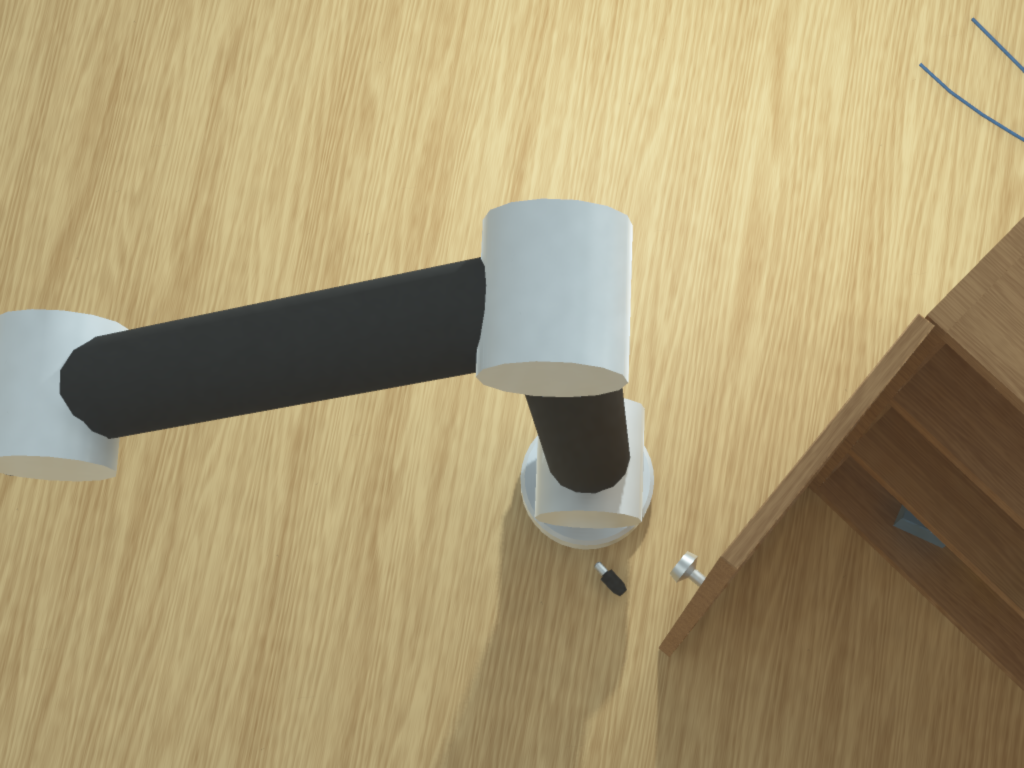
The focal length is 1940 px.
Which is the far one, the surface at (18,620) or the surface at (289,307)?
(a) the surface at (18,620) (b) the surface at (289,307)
(a) the surface at (18,620)
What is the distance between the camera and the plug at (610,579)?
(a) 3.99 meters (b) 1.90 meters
(b) 1.90 meters
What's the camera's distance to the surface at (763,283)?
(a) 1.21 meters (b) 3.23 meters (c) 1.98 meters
(c) 1.98 meters
